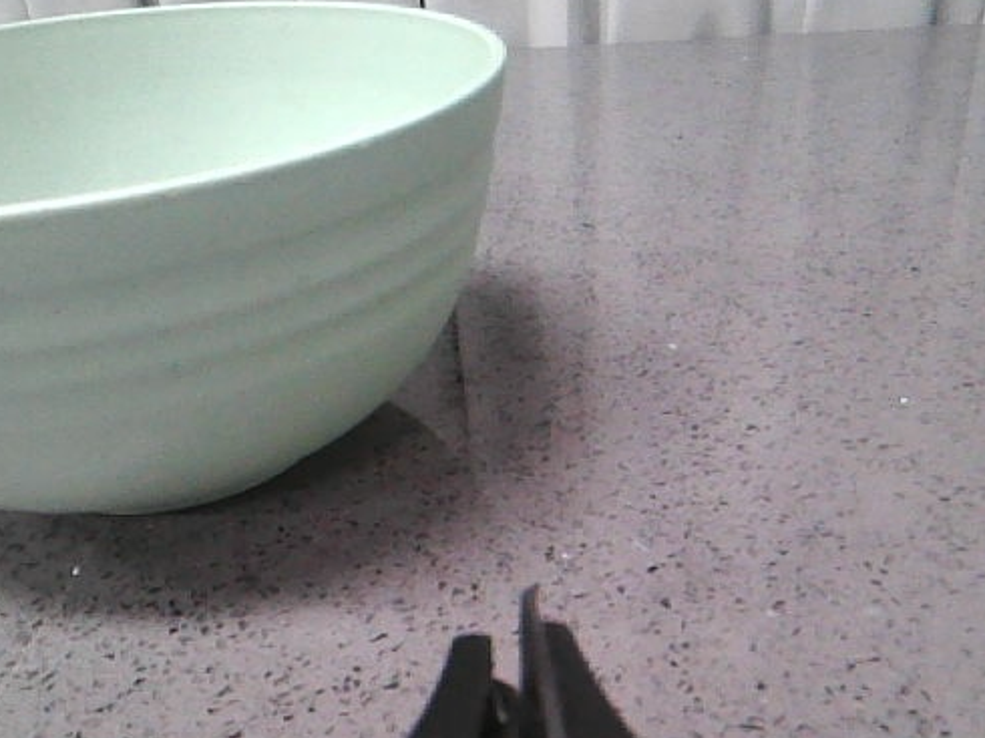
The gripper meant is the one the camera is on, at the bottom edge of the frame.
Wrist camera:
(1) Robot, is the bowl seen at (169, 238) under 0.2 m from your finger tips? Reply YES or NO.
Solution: YES
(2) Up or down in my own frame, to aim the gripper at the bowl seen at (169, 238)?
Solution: up
